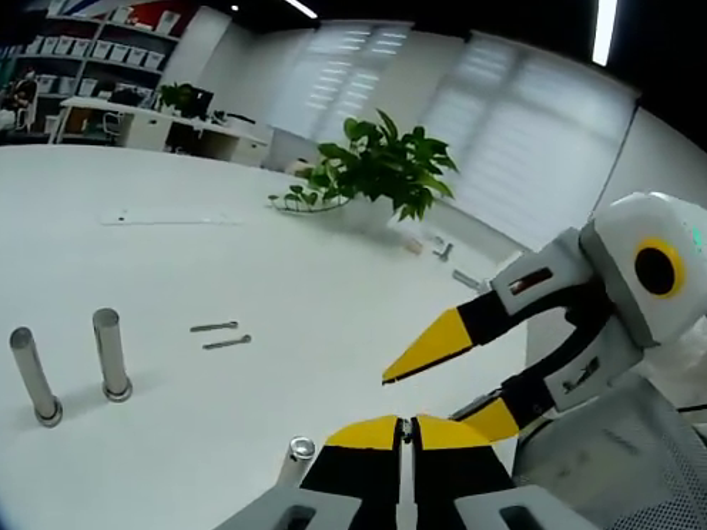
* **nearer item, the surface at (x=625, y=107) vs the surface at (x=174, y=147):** surface at (x=625, y=107)
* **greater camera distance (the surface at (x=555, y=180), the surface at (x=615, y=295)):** surface at (x=555, y=180)
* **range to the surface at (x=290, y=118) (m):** 3.64
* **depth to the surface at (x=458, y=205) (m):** 2.43
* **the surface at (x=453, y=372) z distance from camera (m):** 0.37
